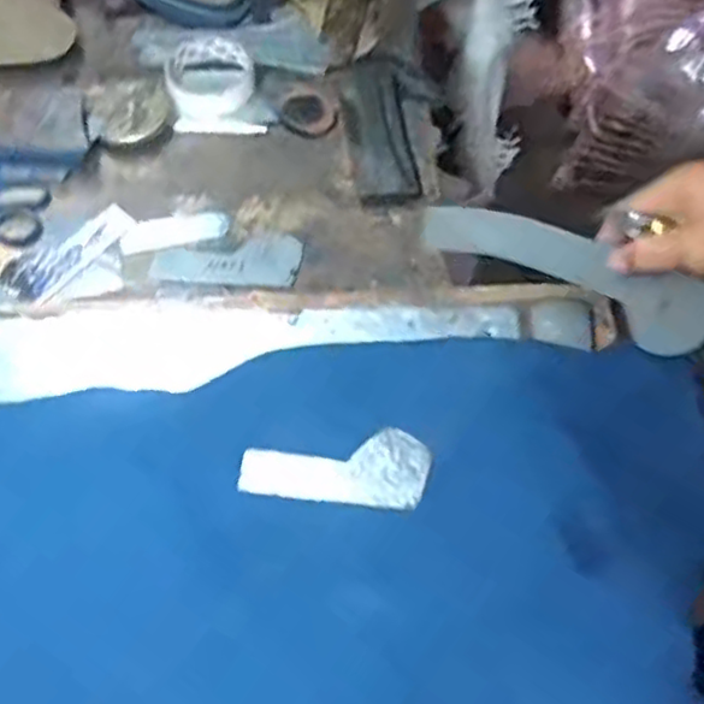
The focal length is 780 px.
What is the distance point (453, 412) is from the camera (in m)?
0.583

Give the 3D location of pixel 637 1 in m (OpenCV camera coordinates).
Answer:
(0.554, -0.685, 1.754)

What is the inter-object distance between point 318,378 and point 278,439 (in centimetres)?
5.6

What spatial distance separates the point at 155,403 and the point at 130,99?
329 millimetres

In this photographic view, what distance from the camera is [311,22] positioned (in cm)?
88.2

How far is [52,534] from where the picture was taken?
1.774 feet

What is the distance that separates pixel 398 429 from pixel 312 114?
0.343 meters

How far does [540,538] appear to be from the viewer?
0.546m

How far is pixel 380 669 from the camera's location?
0.531 meters

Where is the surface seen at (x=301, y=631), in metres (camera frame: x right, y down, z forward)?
(-0.036, 0.200, 0.539)

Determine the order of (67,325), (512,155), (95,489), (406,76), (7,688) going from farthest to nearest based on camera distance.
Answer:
(512,155), (406,76), (67,325), (95,489), (7,688)

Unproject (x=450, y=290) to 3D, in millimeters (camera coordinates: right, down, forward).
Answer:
(76, -46, 653)

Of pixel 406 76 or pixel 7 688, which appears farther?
pixel 406 76

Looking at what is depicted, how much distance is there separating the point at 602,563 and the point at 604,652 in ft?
0.191

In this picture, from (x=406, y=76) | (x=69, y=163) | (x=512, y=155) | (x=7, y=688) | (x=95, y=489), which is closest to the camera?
(x=7, y=688)

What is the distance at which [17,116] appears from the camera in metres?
0.728

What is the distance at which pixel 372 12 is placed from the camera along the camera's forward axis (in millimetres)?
873

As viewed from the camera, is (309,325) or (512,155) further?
(512,155)

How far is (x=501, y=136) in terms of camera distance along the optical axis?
1133mm

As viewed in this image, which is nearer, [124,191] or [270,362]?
[270,362]

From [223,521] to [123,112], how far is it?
0.414 meters

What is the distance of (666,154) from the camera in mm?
1737

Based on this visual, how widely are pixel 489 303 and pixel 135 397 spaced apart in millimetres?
286
